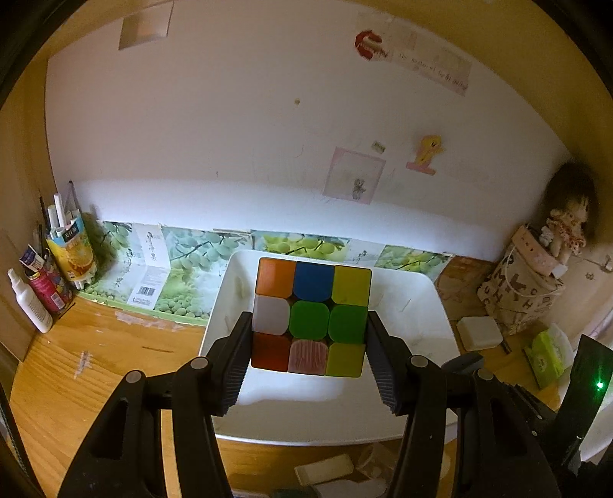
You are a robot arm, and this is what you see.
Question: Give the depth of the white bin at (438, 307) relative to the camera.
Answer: 0.306m

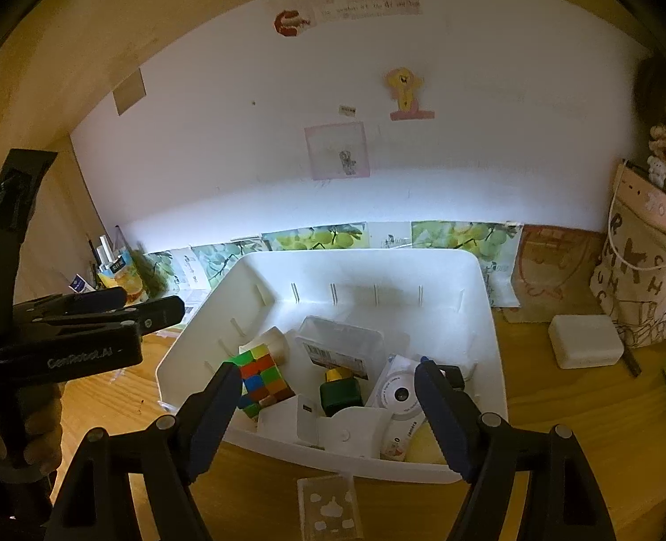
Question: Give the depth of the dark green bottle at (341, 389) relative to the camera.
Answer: 0.232m

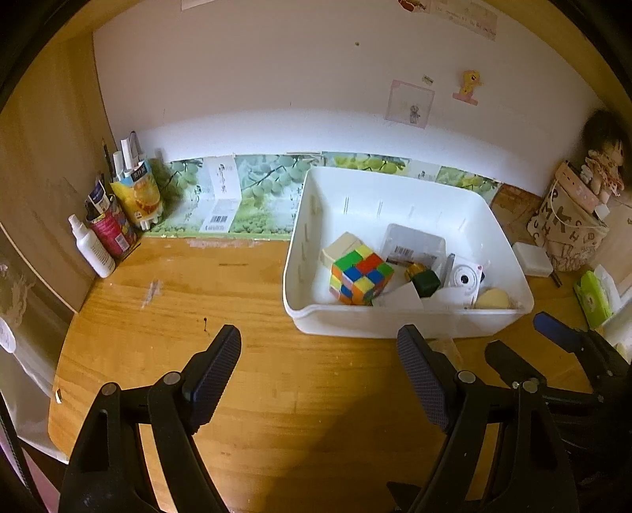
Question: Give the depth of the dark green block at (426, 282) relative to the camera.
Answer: 0.287m

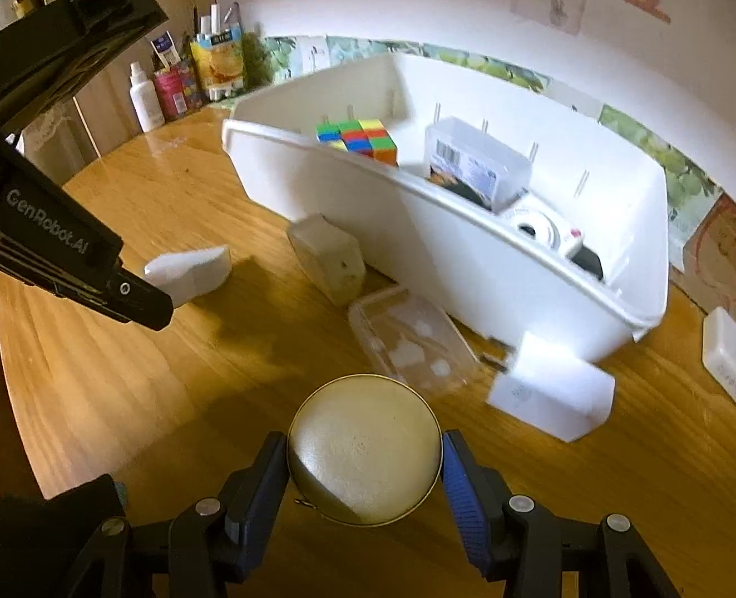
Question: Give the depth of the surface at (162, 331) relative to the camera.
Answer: 0.203m

